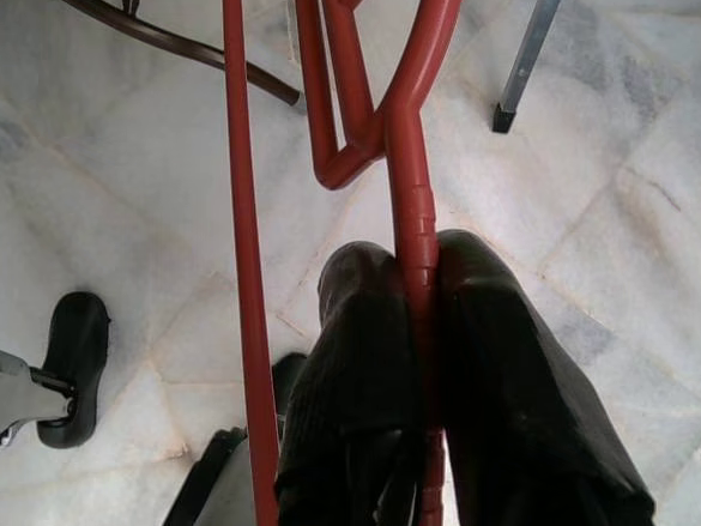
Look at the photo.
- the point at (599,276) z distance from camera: 65.9 centimetres.
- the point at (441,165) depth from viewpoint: 64.5 centimetres.
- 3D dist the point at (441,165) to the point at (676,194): 33.8 centimetres.
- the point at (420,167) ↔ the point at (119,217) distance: 61.5 centimetres.
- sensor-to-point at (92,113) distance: 61.9 centimetres.
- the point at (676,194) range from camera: 67.6 centimetres.
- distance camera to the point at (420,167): 8.5 centimetres.
